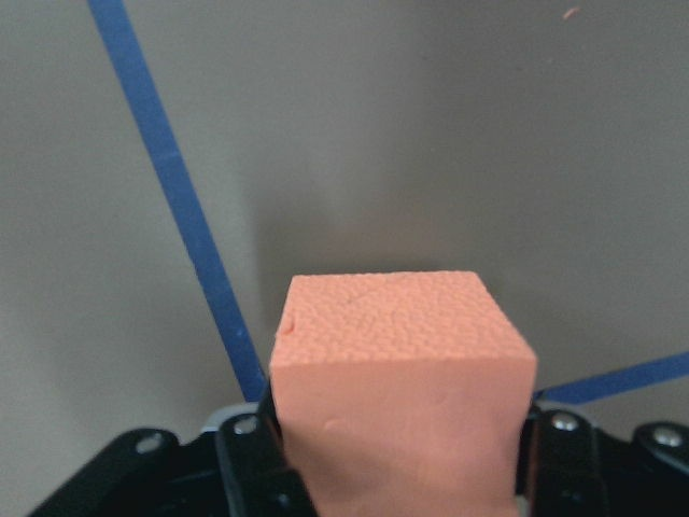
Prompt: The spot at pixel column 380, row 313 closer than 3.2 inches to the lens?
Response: no

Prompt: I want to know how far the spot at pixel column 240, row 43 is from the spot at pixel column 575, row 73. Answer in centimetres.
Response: The distance is about 11.2 centimetres.

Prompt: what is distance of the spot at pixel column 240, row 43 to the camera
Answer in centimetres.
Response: The spot at pixel column 240, row 43 sits about 16.3 centimetres away.

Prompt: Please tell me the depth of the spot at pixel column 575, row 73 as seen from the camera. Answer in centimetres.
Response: Close to 16.6 centimetres.

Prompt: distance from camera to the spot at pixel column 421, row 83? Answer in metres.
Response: Somewhere near 0.166 metres.

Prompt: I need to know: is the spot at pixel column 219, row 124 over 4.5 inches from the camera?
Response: yes

